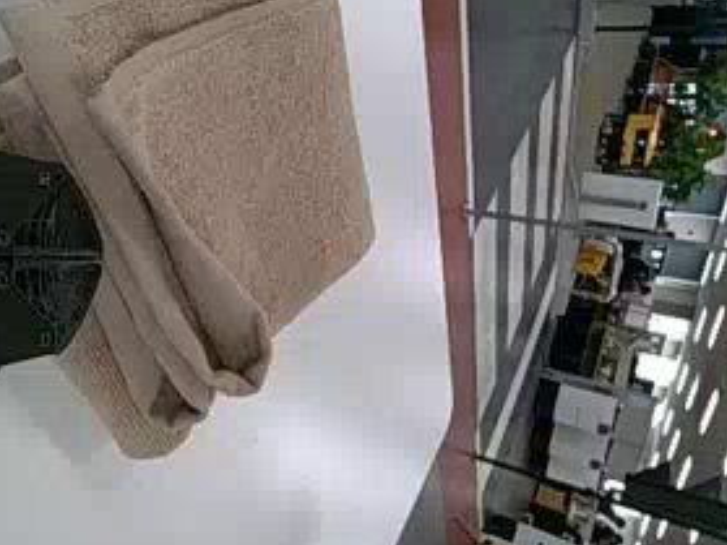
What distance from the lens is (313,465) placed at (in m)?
0.482

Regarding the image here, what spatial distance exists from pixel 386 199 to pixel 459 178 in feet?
10.053

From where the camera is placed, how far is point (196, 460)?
33.4cm

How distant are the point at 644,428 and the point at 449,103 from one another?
7009mm

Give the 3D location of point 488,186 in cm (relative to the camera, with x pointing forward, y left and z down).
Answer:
(407.7, -85.6, -60.4)

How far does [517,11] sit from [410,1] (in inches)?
153.80

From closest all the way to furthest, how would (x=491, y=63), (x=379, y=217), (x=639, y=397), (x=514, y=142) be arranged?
(x=379, y=217), (x=491, y=63), (x=514, y=142), (x=639, y=397)

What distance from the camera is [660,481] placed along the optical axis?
15.093 feet

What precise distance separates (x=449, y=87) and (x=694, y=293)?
742.4 cm

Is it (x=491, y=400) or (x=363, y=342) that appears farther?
(x=491, y=400)

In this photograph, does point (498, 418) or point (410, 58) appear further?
point (498, 418)

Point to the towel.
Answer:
(246,144)

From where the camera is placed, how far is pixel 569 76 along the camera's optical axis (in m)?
5.961

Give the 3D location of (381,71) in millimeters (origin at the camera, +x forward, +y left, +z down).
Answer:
(450, -13, -160)

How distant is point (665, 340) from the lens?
867.1 cm

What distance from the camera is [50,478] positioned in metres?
0.238

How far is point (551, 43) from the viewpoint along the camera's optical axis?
5.007 metres

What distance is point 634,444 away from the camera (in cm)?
836.6
